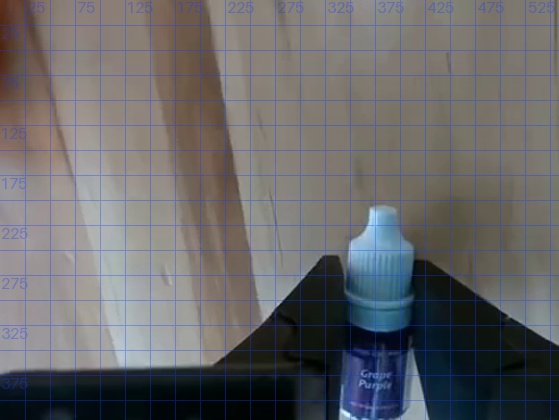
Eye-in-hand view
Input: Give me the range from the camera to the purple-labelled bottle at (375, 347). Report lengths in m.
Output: 0.088m
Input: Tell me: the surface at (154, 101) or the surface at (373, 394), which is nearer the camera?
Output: the surface at (373, 394)
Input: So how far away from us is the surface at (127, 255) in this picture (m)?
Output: 0.129m
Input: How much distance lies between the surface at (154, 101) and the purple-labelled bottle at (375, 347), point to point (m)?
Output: 0.081m
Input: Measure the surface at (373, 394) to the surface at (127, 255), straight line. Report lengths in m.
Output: 0.076m
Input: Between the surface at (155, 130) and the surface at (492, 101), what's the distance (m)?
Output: 0.083m
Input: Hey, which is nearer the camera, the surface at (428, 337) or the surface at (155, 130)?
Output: the surface at (428, 337)
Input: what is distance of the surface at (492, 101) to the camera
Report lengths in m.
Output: 0.095m
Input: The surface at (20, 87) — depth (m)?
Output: 0.129m
